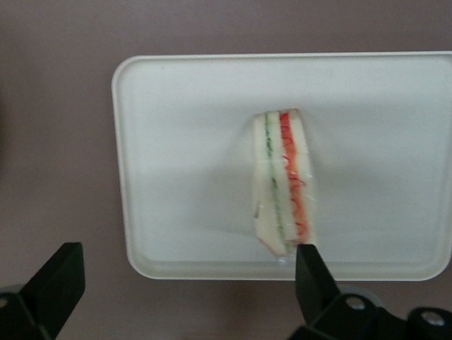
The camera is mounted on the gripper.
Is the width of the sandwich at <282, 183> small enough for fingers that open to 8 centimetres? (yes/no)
Yes
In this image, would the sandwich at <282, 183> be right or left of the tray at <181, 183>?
Right
